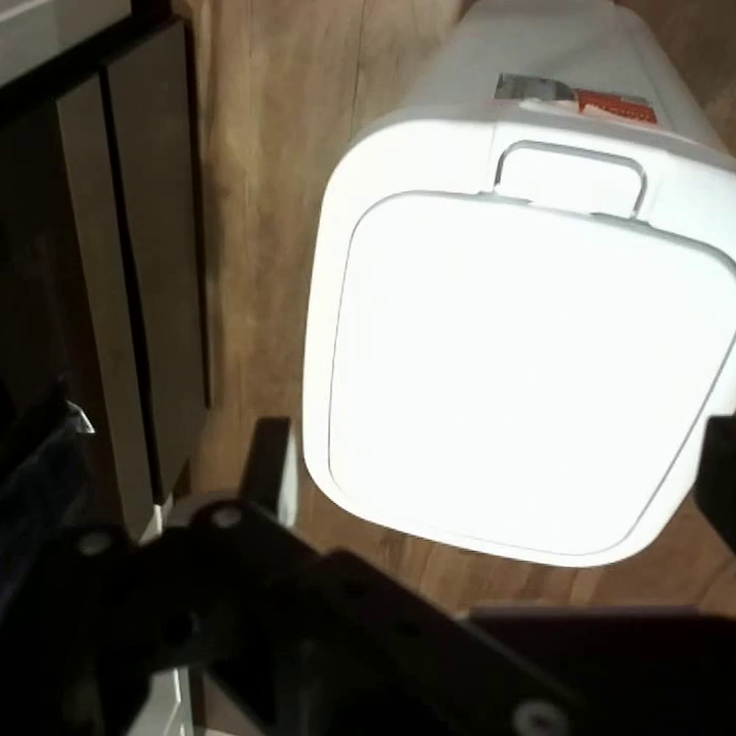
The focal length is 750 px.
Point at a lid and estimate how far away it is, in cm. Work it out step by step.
Location: (540, 323)
Opposite edges: (335, 344), (700, 412)
Size in pixels = √((700 − 335)² + (412 − 344)²) = 371 px
Actual size ≈ 26.6 cm
Distance from the camera = focal length × actual size / size in pixels = 750 × 26.6 / 371 = 53.8 cm
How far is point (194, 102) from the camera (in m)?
1.096
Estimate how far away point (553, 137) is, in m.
0.449
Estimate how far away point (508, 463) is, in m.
0.598
